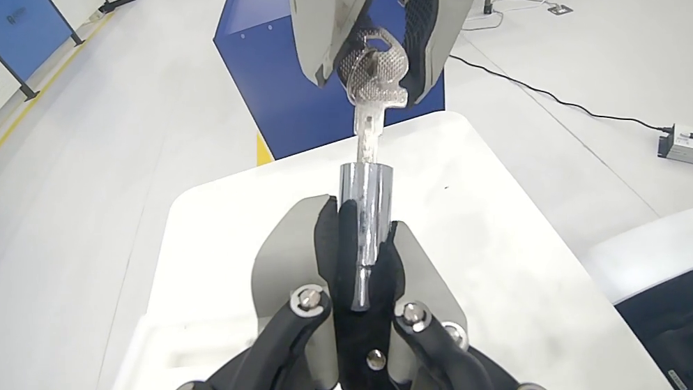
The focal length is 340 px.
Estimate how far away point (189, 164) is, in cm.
181.3
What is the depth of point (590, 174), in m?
1.26
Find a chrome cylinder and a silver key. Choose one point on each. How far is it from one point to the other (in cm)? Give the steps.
Chrome cylinder: pixel (367, 184), depth ~ 11.2 cm
Silver key: pixel (373, 71), depth ~ 11.4 cm
Difference across the image ~ 3.9 cm
Depth difference = 11.4 - 11.2 = 0.2 cm
Total distance = sqrt(difference across the image**2 + depth difference**2) = sqrt(3.9**2 + 0.2**2) = 3.9 cm
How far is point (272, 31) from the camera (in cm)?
57.2
